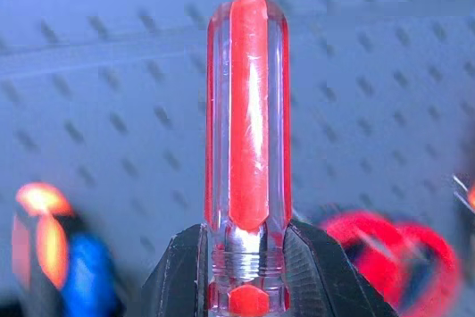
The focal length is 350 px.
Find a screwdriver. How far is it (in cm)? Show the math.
Pixel: (248, 148)
Opposite edges: (205, 205), (291, 205)
Span in the image = 291 - 205 = 86 px
True span ≈ 2.5 cm
Distance from the camera = focal length * true span / span in the image = 350 * 2.5 / 86 = 10.2 cm
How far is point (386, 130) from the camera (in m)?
0.22
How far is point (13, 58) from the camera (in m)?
0.18
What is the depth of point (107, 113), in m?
0.20
